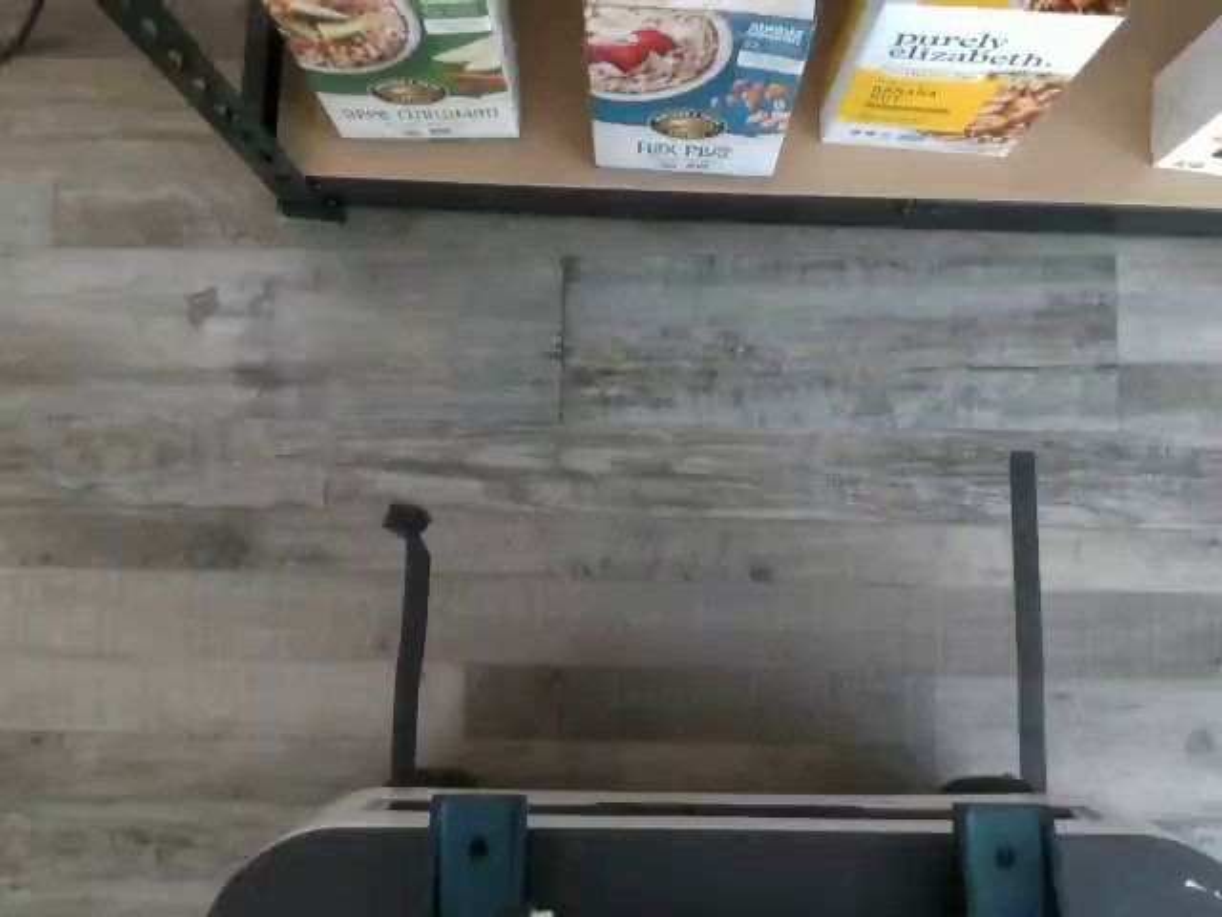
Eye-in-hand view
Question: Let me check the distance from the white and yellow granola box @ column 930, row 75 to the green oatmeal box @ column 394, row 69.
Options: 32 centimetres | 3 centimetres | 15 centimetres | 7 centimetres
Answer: 32 centimetres

